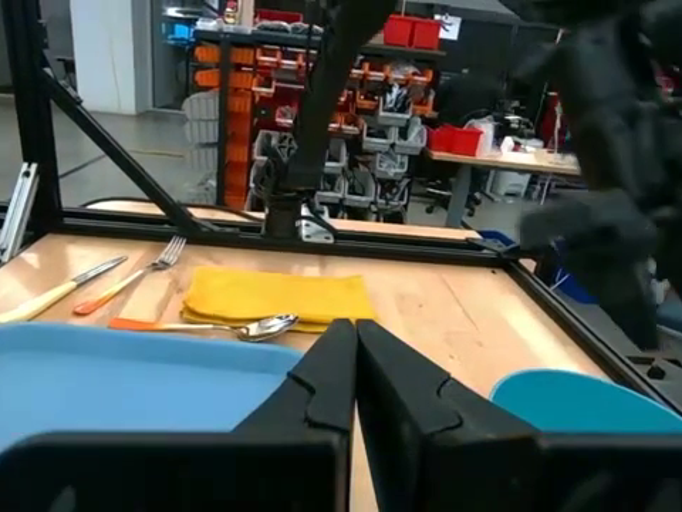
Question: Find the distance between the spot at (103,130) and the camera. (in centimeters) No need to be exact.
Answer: 63 cm.

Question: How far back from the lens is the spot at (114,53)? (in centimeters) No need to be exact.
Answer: 444 cm.

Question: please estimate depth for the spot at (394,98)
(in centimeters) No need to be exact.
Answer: 231 cm.

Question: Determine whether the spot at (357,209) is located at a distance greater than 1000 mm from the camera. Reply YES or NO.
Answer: YES.

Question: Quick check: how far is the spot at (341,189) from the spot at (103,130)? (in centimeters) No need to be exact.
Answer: 192 cm.

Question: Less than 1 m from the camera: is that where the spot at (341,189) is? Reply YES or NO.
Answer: NO.

